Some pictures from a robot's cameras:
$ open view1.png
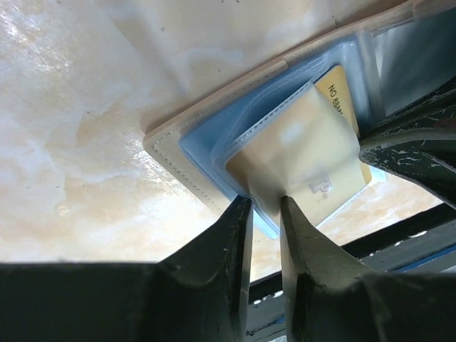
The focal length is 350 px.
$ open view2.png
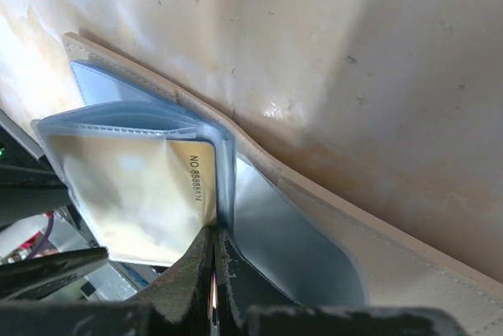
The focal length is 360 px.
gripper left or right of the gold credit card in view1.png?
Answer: left
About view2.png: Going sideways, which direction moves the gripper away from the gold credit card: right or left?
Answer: right
